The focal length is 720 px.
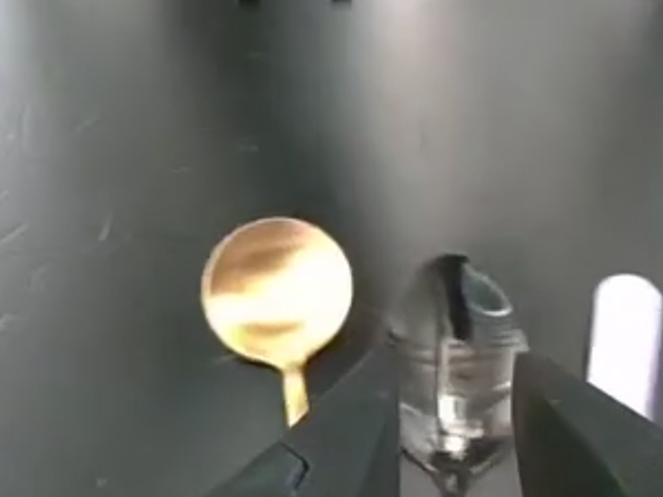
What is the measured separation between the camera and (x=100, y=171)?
244 mm

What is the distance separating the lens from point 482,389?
15.5cm

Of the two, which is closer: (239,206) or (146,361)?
(146,361)

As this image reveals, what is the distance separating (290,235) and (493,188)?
70 millimetres

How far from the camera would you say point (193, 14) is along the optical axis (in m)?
0.297

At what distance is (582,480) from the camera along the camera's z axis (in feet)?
0.238

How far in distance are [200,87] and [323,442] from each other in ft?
0.699

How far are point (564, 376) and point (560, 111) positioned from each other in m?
0.176

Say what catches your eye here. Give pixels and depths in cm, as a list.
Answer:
- gold bowl [277, 286]: 19.5 cm
- silver bowl [451, 321]: 16.0 cm

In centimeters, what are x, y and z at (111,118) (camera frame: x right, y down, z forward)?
(-7.7, -4.6, 26.0)

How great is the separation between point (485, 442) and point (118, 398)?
0.309ft

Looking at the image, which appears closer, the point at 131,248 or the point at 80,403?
the point at 80,403

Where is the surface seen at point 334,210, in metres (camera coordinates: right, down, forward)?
(0.002, -0.012, 0.225)

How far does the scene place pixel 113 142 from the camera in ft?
0.827

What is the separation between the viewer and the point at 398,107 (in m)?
0.254

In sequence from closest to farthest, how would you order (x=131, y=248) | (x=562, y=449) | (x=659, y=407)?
(x=562, y=449) < (x=659, y=407) < (x=131, y=248)

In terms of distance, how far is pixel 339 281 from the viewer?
0.643 ft

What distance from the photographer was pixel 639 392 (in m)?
0.173
